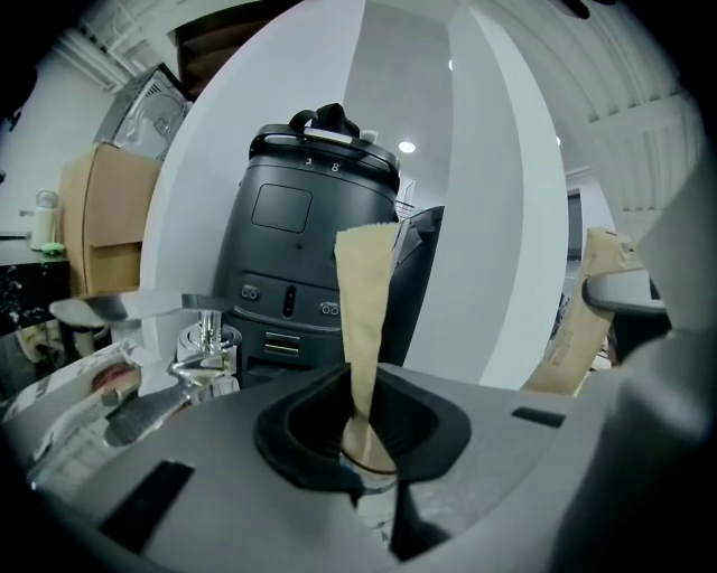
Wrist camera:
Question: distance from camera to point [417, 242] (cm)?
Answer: Roughly 75 cm

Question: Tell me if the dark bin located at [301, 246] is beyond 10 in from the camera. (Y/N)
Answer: Y

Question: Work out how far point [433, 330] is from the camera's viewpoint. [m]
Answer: Roughly 0.36 m

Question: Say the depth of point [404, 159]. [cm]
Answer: Roughly 447 cm

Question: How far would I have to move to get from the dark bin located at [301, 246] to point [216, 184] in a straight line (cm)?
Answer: Roughly 45 cm

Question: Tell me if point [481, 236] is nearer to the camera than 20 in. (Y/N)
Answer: Y

